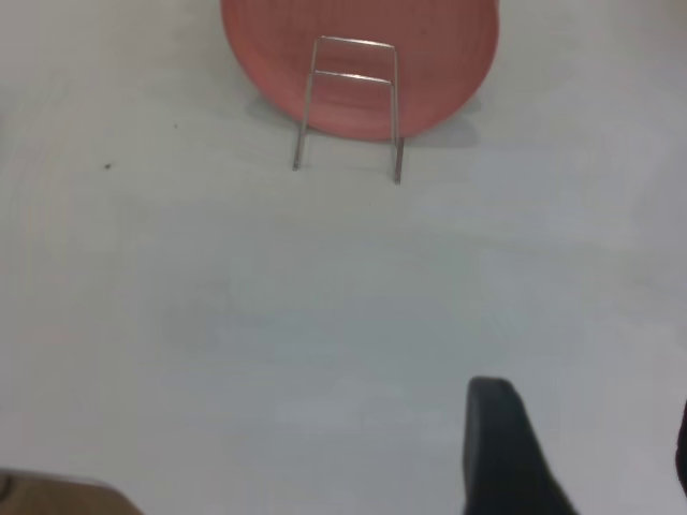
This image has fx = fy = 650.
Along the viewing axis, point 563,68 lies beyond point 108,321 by fifteen centimetres.
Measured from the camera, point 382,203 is fifty-three centimetres away.
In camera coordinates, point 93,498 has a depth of forty-one centimetres.
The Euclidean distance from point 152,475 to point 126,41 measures forty-one centimetres.
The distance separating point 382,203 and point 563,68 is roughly twenty-four centimetres.
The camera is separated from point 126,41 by sixty-two centimetres.
